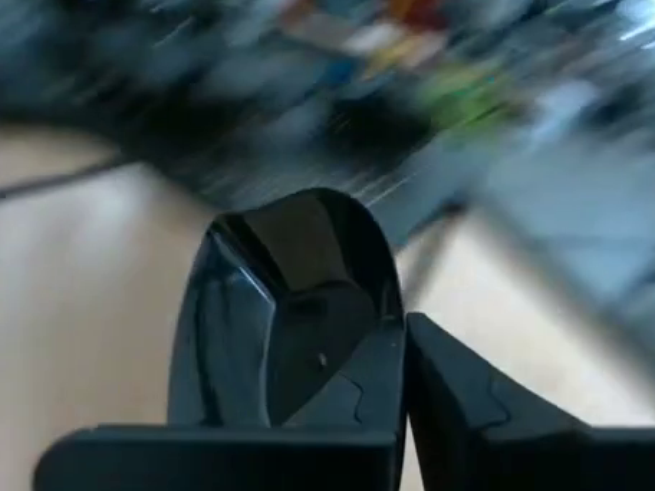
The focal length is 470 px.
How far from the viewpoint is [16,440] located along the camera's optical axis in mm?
224

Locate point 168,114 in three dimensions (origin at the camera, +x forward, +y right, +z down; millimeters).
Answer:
(501, -167, -139)

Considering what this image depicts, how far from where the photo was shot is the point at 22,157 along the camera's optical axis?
41.4 cm

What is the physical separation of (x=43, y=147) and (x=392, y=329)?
45.1 centimetres

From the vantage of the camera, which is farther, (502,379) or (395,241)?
(395,241)

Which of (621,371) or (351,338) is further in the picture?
(621,371)

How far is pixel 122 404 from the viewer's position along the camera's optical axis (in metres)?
0.252

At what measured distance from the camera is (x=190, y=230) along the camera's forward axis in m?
0.395

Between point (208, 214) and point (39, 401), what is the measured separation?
0.212 m

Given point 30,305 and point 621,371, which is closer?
point 30,305

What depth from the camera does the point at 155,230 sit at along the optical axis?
1.254ft

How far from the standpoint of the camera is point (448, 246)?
0.499 metres

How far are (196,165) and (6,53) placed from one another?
0.750ft

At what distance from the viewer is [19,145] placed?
42.7cm

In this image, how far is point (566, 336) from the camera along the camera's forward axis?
419mm

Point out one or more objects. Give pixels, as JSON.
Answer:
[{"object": "mini plate", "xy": [300, 315]}]

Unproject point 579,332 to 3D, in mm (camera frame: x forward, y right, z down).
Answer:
(430, 244, 84)

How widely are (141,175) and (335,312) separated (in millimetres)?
343
